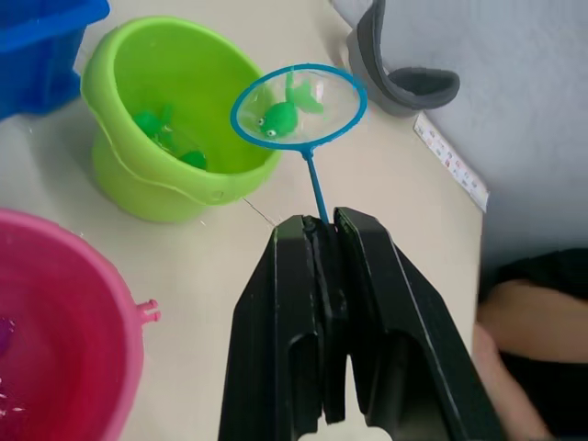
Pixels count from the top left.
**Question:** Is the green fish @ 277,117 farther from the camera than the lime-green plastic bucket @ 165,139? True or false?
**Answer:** False.

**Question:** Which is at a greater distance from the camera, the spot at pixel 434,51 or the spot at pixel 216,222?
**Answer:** spot at pixel 434,51

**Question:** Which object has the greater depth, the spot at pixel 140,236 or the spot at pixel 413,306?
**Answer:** spot at pixel 140,236

